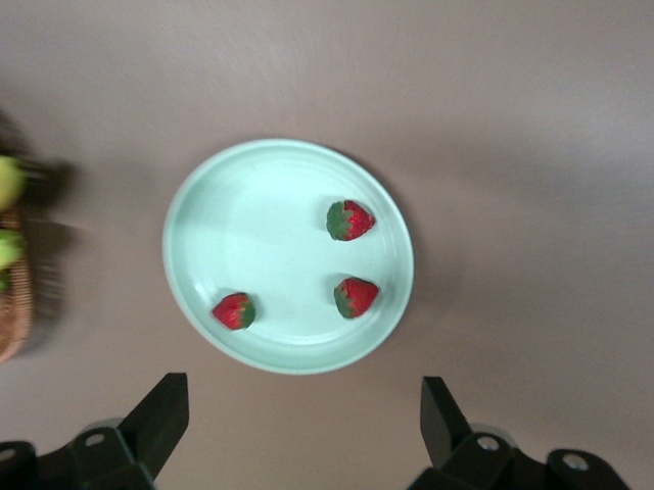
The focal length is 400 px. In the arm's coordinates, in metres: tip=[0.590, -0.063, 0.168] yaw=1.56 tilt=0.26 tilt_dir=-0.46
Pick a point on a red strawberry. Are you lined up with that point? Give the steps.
Red strawberry: at (348, 219)
Going straight down, the gripper lands at: (340, 258)
Offset right in the picture ≈ 0.009 m
Offset up in the picture ≈ 0.039 m
Picture right, in the arm's axes = (cos(yaw), sin(yaw)) = (cos(1.56), sin(1.56)) = (0.011, 1.000)
Picture up, in the arm's axes = (-sin(yaw), cos(yaw)) = (-1.000, 0.011)
Move = offset right × picture right + offset up × picture up = 0.009 × (0.011, 1.000) + 0.039 × (-1.000, 0.011) = (-0.039, 0.009) m
New position = tip + move = (0.590, -0.063) + (-0.039, 0.009) = (0.551, -0.054) m
Distance to move = √((-0.039)² + 0.009²) = 0.040 m
Lined up (within 0.02 m)? 0.040 ≥ 0.02, so no
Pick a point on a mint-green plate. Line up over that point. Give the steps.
Mint-green plate: at (243, 230)
Going straight down, the gripper lands at: (340, 258)
Offset right in the picture ≈ -0.080 m
Offset up in the picture ≈ 0.023 m
Picture right, in the arm's axes = (cos(yaw), sin(yaw)) = (cos(1.56), sin(1.56)) = (0.011, 1.000)
Picture up, in the arm's axes = (-sin(yaw), cos(yaw)) = (-1.000, 0.011)
Move = offset right × picture right + offset up × picture up = -0.080 × (0.011, 1.000) + 0.023 × (-1.000, 0.011) = (-0.024, -0.080) m
New position = tip + move = (0.590, -0.063) + (-0.024, -0.080) = (0.566, -0.143) m
Distance to move = √((-0.024)² + (-0.080)²) = 0.084 m
Already lined up (within 0.02 m)? 0.084 ≥ 0.02, so no
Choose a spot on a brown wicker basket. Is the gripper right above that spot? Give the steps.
Brown wicker basket: at (16, 303)
Going straight down, the gripper lands at: (340, 258)
Offset right in the picture ≈ -0.287 m
Offset up in the picture ≈ -0.039 m
Picture right, in the arm's axes = (cos(yaw), sin(yaw)) = (cos(1.56), sin(1.56)) = (0.011, 1.000)
Picture up, in the arm's axes = (-sin(yaw), cos(yaw)) = (-1.000, 0.011)
Move = offset right × picture right + offset up × picture up = -0.287 × (0.011, 1.000) + (-0.039) × (-1.000, 0.011) = (0.036, -0.287) m
New position = tip + move = (0.590, -0.063) + (0.036, -0.287) = (0.626, -0.350) m
Distance to move = √(0.036² + (-0.287)²) = 0.289 m
Lined up (within 0.02 m)? 0.289 ≥ 0.02, so no
